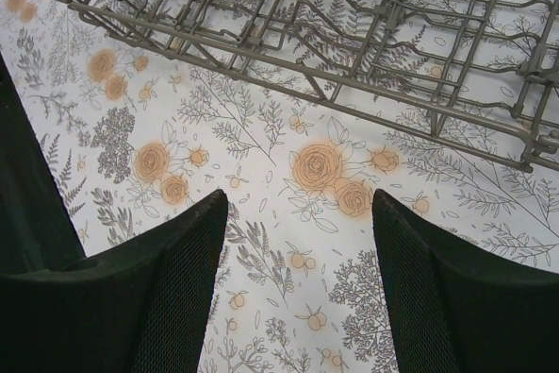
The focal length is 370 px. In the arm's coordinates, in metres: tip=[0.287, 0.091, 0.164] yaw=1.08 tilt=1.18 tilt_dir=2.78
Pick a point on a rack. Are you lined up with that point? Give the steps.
Rack: at (474, 49)
Going straight down, the gripper lands at: (358, 228)
Gap right in the picture ~ 0.099 m
Gap up in the picture ~ 0.135 m
Picture right, in the arm's axes = (cos(yaw), sin(yaw)) = (cos(1.08), sin(1.08)) = (0.471, 0.882)
Picture up, in the arm's axes = (-sin(yaw), cos(yaw)) = (-0.882, 0.471)
Move = gap right * picture right + gap up * picture up = 0.099 * (0.471, 0.882) + 0.135 * (-0.882, 0.471) = (-0.072, 0.151) m
New position = tip + move = (0.287, 0.091) + (-0.072, 0.151) = (0.215, 0.242) m
Length of the move = sqrt((-0.072)**2 + 0.151**2) = 0.167 m
Lined up (within 0.02 m)? 0.167 >= 0.02, so no
